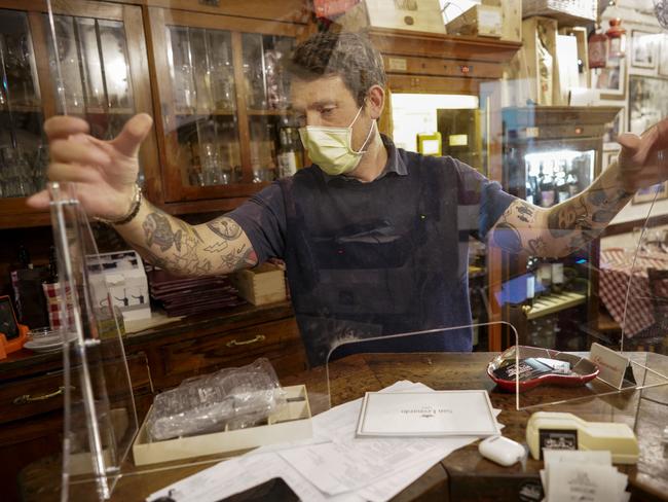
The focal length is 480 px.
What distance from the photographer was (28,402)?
5.25ft

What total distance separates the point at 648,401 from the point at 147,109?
129 cm

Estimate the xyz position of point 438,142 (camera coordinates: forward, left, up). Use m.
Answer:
(1.32, -0.29, 0.30)

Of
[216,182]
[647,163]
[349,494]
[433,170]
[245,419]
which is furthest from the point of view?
[216,182]

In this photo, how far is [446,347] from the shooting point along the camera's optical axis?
1.26m

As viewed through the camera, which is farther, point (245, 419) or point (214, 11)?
point (214, 11)

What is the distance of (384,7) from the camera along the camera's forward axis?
1283 millimetres

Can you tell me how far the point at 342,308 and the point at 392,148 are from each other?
0.46 metres

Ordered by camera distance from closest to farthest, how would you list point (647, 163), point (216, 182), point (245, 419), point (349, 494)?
point (349, 494) → point (245, 419) → point (647, 163) → point (216, 182)

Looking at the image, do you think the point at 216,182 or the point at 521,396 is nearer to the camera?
the point at 521,396

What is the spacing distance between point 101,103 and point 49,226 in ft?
3.16

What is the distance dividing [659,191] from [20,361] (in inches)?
73.8

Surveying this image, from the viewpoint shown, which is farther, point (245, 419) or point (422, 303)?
point (422, 303)

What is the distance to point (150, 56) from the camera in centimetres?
161

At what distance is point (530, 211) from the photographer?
4.13ft

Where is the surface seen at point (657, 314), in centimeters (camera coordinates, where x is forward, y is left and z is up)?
(107, -72, -14)

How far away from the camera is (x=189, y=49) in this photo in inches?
65.6

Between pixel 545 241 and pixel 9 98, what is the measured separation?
183 centimetres

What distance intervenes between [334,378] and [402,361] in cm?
18

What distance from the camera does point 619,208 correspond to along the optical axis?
3.78ft

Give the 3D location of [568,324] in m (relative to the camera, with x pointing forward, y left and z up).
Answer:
(1.38, -0.68, -0.21)

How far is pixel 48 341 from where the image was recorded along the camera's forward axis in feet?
5.32

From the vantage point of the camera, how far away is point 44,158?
3.49 feet
